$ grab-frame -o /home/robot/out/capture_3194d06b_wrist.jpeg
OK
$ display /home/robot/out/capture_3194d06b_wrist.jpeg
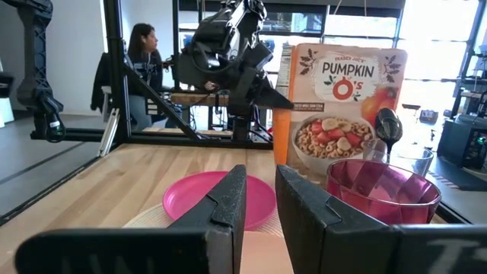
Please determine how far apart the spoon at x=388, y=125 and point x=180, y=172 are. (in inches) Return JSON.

{"answer_in": 17.0}

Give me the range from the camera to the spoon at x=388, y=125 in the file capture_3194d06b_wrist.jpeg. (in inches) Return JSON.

{"answer_in": 15.2}

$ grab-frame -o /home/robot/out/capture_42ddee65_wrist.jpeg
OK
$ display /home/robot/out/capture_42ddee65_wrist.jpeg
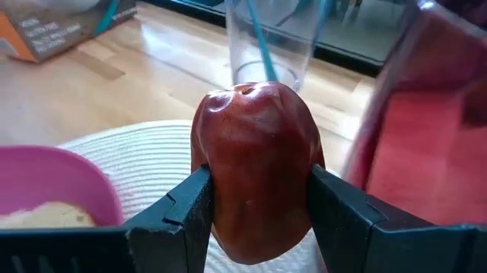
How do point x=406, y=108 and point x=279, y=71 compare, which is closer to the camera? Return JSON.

{"answer": "point x=406, y=108"}

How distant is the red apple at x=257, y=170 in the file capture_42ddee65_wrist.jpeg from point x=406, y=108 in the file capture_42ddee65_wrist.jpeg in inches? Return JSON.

{"answer_in": 2.8}

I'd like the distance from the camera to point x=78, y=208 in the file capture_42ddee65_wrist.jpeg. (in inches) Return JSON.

{"answer_in": 6.6}

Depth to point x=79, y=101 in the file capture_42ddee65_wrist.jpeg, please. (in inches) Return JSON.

{"answer_in": 10.9}

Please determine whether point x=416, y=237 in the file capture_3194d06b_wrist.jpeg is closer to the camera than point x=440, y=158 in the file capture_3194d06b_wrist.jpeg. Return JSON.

{"answer": true}

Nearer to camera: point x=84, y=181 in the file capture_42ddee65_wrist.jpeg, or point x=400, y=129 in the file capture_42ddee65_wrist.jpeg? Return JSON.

{"answer": "point x=400, y=129 in the file capture_42ddee65_wrist.jpeg"}

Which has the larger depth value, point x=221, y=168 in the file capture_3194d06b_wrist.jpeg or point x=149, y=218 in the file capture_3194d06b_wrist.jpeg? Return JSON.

{"answer": "point x=221, y=168 in the file capture_3194d06b_wrist.jpeg"}

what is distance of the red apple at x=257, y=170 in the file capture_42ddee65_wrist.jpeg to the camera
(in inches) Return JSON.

{"answer_in": 3.6}

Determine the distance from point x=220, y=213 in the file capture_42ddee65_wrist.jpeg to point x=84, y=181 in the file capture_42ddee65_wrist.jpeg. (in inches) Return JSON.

{"answer_in": 5.6}

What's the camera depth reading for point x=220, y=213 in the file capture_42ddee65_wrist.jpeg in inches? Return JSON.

{"answer_in": 3.7}

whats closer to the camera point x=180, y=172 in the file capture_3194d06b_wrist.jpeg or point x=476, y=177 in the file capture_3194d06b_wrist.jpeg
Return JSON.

{"answer": "point x=180, y=172 in the file capture_3194d06b_wrist.jpeg"}

